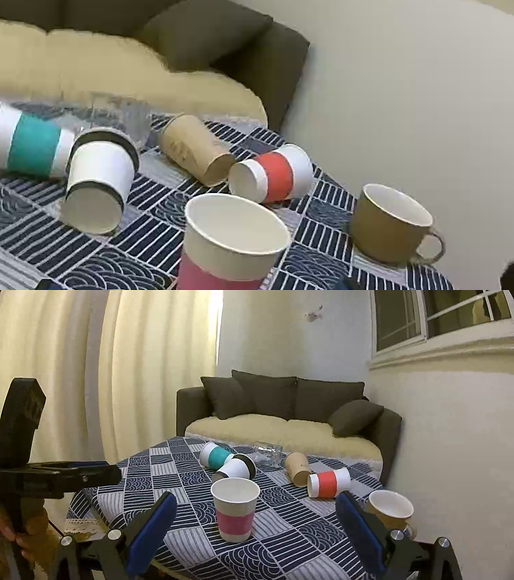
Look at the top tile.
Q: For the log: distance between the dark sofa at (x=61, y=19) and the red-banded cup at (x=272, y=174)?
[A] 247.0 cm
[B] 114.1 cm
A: [B] 114.1 cm
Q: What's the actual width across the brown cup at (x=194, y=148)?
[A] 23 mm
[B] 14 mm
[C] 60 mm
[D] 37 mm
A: [C] 60 mm
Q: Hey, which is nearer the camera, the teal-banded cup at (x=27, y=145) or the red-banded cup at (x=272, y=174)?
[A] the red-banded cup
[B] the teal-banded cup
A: [B] the teal-banded cup
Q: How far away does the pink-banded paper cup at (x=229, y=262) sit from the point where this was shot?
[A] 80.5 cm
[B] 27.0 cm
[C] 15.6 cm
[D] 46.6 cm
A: [B] 27.0 cm
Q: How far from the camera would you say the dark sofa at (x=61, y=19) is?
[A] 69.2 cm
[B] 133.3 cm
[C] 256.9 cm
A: [B] 133.3 cm
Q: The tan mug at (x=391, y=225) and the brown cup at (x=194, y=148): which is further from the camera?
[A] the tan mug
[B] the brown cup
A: [B] the brown cup
